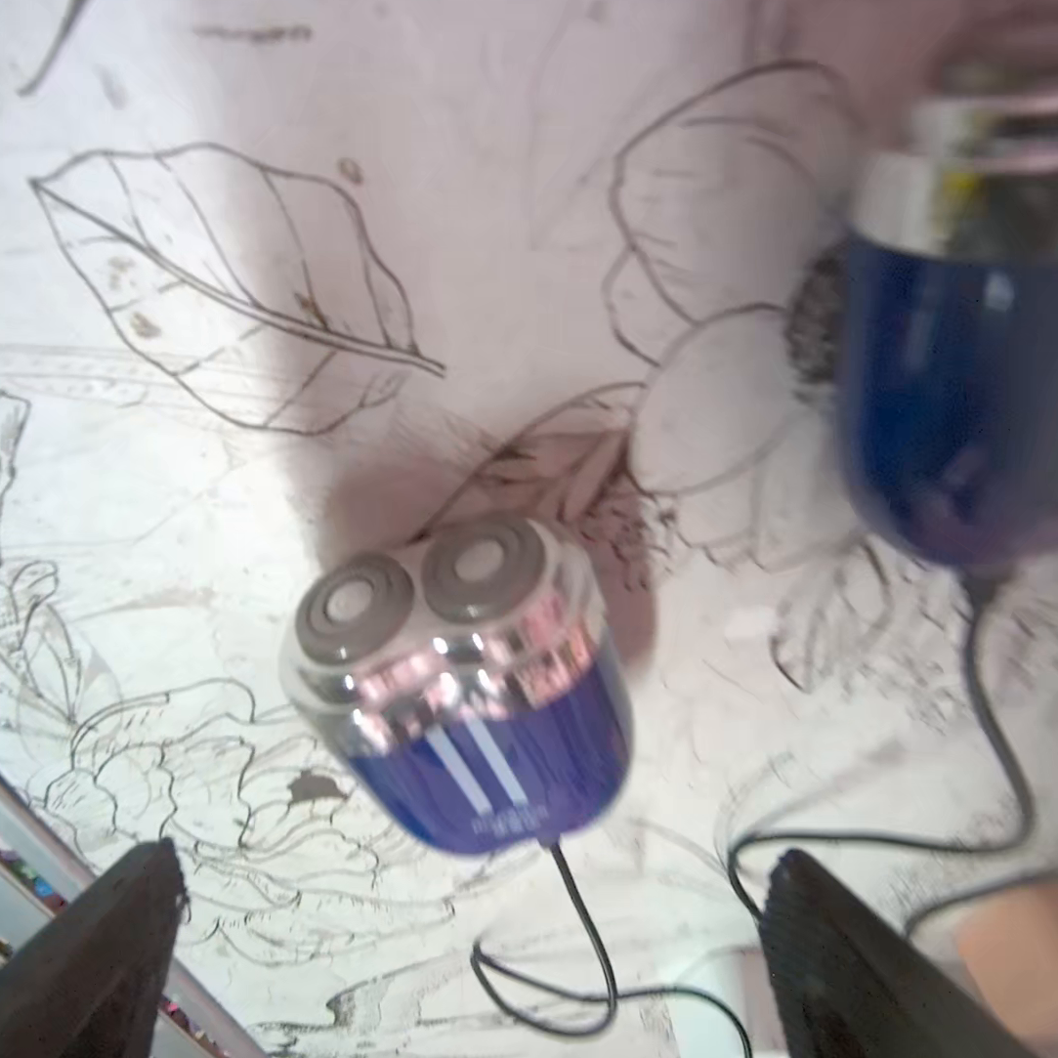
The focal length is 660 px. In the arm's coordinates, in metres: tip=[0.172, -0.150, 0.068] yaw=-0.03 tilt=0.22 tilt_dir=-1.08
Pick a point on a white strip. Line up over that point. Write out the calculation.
White strip: pixel (443, 746)
Spot straight below the gripper: (461, 749)
Gap right in the picture ~ -0.003 m
Gap up in the picture ~ 0.001 m
Picture right, in the arm's axes = (cos(yaw), sin(yaw)) = (cos(-0.03), sin(-0.03)) = (1.000, -0.030)
Picture up, in the arm's axes = (-sin(yaw), cos(yaw)) = (0.030, 1.000)
Move = gap right * picture right + gap up * picture up = -0.003 * (1.000, -0.030) + 0.001 * (0.030, 1.000) = (-0.003, 0.001) m
Target = tip + move = (0.172, -0.150) + (-0.003, 0.001) = (0.169, -0.149) m
Length of the move = sqrt((-0.003)**2 + 0.001**2) = 0.003 m
Lined up already (within 0.02 m)? 0.003 < 0.02, so yes
